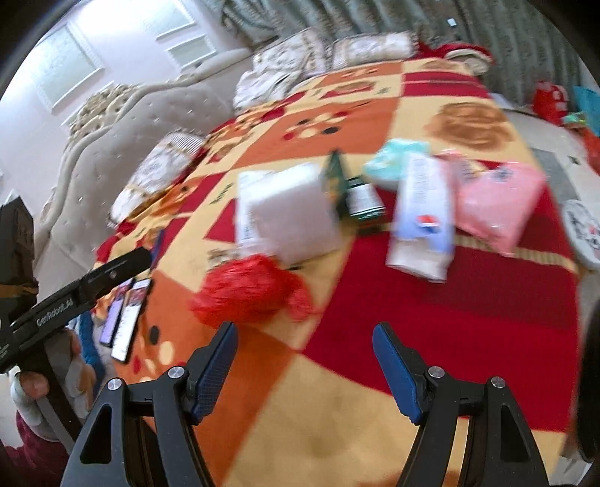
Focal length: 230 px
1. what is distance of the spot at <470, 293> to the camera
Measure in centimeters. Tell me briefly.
13.8 centimeters, roughly.
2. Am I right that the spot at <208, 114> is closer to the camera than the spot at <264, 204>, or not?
no
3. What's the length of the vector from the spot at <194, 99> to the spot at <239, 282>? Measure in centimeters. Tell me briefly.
Straight line: 158.2 centimeters.
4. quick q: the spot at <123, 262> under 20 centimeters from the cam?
yes
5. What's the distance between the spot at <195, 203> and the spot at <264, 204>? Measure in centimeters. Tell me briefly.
About 35.8 centimeters apart.
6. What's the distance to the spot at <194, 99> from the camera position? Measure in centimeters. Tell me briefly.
Its depth is about 109.8 centimeters.
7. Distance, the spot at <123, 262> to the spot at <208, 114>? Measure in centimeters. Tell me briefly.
Close to 154.6 centimeters.
